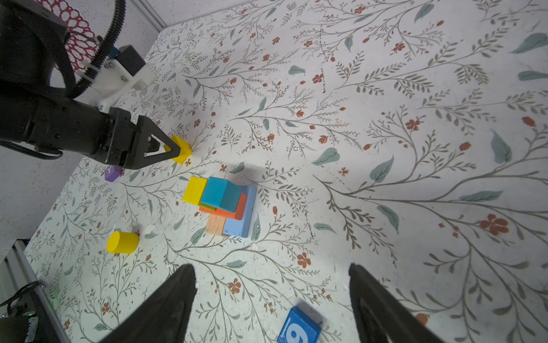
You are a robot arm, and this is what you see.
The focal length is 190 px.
**If this photo were rotated a full 360 degrees, would the yellow brick near 197,182 end up to the right or left of the blue cube near 301,330?**
Left.

**If the blue cube near 301,330 were packed so it is in the same image column as the yellow brick near 197,182, would that mean pushing it right?**
No.

